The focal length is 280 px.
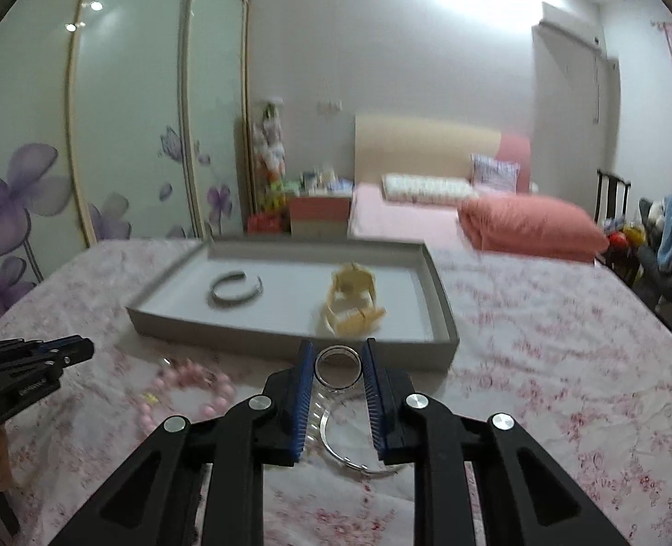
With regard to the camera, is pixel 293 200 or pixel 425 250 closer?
pixel 425 250

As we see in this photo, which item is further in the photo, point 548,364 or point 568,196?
point 568,196

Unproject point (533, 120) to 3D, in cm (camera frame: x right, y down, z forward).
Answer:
(169.1, -132.6, 174.6)

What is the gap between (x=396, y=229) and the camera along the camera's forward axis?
1.392 m

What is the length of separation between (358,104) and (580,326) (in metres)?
2.179

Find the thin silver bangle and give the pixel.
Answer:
(339, 448)

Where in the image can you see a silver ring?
(338,372)

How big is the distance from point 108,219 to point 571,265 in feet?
4.873

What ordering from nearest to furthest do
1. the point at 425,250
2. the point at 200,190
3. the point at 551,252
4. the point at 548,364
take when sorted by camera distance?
the point at 548,364 < the point at 425,250 < the point at 551,252 < the point at 200,190

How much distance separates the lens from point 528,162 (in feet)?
6.056

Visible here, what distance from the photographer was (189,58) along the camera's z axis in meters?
1.107

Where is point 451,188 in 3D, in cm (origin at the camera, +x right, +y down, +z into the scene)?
(79.7, -59.2, 180.2)

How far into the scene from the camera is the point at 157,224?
48.26 inches

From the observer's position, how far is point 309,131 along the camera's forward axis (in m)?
2.071

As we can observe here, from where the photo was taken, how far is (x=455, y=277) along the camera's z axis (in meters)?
0.368

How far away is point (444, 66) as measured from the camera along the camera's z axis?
1688 mm

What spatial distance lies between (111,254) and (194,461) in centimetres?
59.8

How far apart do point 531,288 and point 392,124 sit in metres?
1.966

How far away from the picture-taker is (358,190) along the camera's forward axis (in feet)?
6.665
